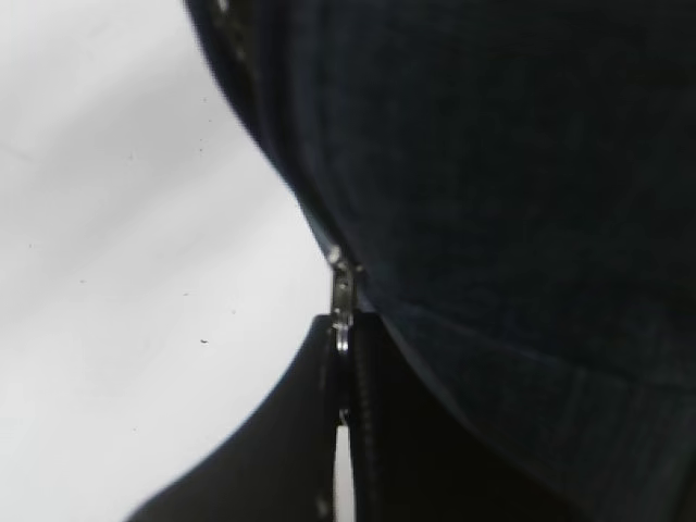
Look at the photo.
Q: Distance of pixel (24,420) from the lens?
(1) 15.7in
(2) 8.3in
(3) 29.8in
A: 2
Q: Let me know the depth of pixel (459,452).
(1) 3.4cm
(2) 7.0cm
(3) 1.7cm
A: 2
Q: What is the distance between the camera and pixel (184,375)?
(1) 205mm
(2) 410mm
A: 1
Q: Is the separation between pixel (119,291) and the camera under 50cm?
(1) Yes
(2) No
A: 1
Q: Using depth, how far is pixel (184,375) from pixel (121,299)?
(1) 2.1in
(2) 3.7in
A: 1
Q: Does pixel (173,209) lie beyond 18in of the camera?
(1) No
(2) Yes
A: 1
